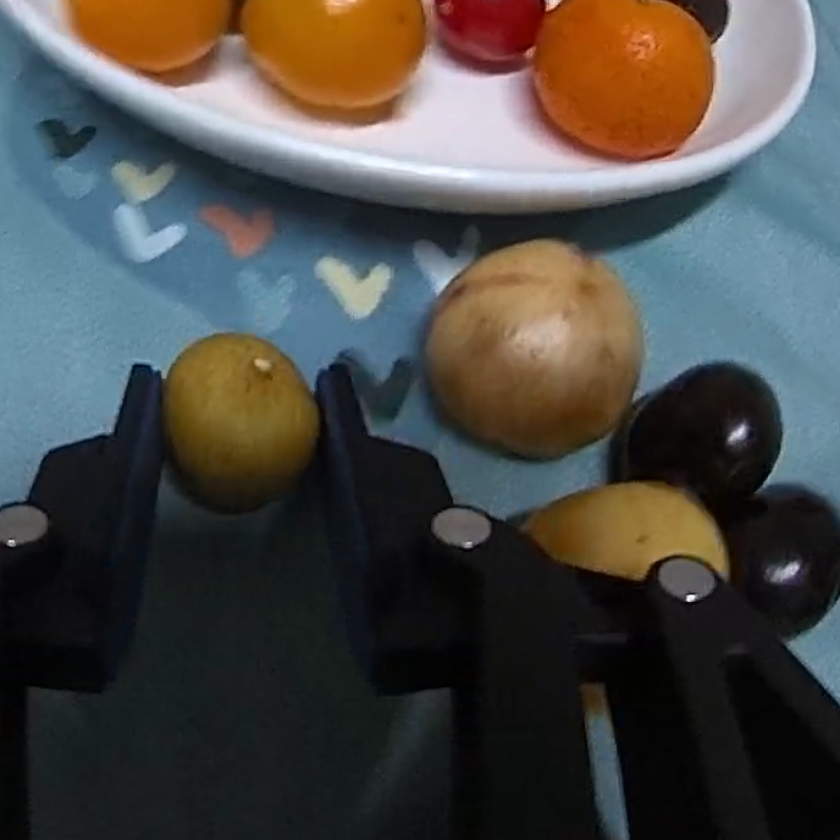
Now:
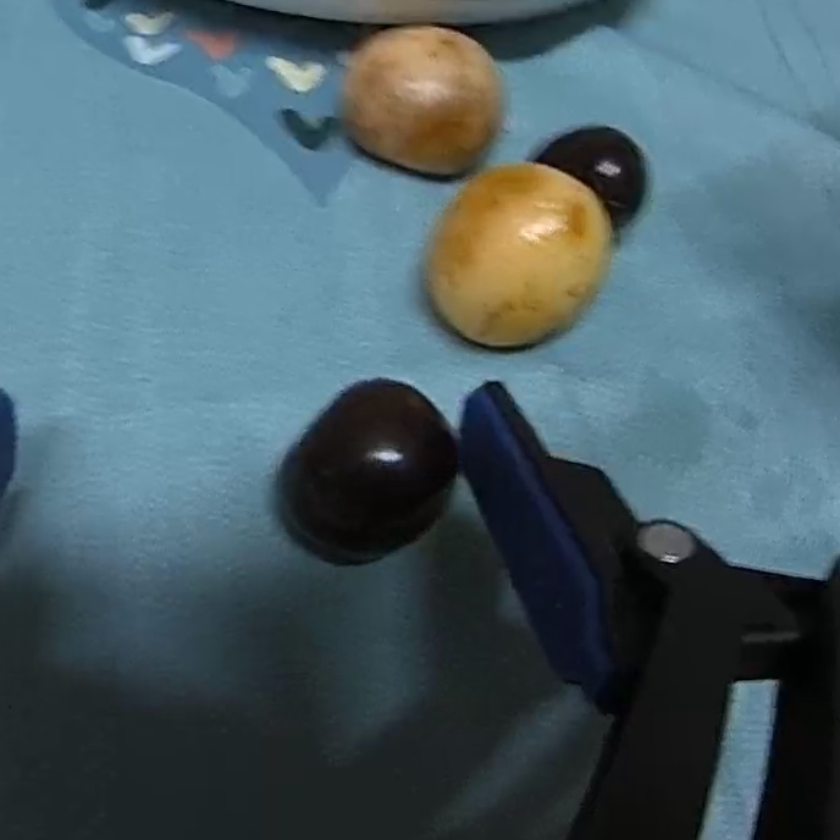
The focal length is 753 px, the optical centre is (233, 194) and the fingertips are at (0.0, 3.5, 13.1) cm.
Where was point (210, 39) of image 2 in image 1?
[233, 222]
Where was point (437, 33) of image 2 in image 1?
[568, 266]
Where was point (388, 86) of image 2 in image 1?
[504, 356]
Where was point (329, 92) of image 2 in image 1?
[400, 316]
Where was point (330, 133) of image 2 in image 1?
[404, 390]
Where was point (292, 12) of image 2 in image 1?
[349, 195]
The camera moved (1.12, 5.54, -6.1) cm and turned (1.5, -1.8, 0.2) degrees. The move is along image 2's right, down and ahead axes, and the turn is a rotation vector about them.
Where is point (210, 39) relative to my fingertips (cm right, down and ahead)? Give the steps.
In image 1: (233, 222)
Lens distortion: small
With the camera's turn undone = (233, 222) rotated by (-1.5, 1.8, -0.2) degrees = (257, 242)
Shift in y = 242 − 39 = 203 px
Pixels from centre = 242 − 194 = 48 px
Depth = (focal length × move down − pixels from centre × move ahead) / shift = (753 × 5.54 − 48 × (-6.1)) / 203 = (4171.62 − (-292.8)) / 203 = 4464.42 / 203 = 22.0 cm
Right of the camera = (x − centre x) × depth / focal length = (210 − 233) × 22.0 / 753 = -0.7 cm
Down from the camera = (y − centre y) × depth / focal length = (39 − 194) × 22.0 / 753 = -4.5 cm
Offset = (right, down, depth) − fingertips = (-0.7, -4.5, 22.0) − (0.0, 3.5, 13.1) = (-0.7, -8.0, 8.9) cm
Would the fingertips close on that exact spot? no
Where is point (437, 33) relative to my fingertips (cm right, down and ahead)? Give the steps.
In image 1: (568, 266)
Lens distortion: large, but it has little effect on this depth
With the camera's turn undone = (568, 266) rotated by (-1.5, 1.8, -0.2) degrees = (598, 286)
Shift in y = 286 − 33 = 253 px
Pixels from centre = 286 − 194 = 92 px
Depth = (focal length × move down − pixels from centre × move ahead) / shift = (753 × 5.54 − 92 × (-6.1)) / 253 = (4171.62 − (-561.2)) / 253 = 4732.82 / 253 = 18.7 cm
Right of the camera ≈ 5.3 cm
Down from the camera ≈ -4.2 cm
Offset = (right, down, depth) − fingertips = (5.3, -4.2, 18.7) − (0.0, 3.5, 13.1) = (5.3, -7.7, 5.6) cm
Would the fingertips close on that exact spot? no
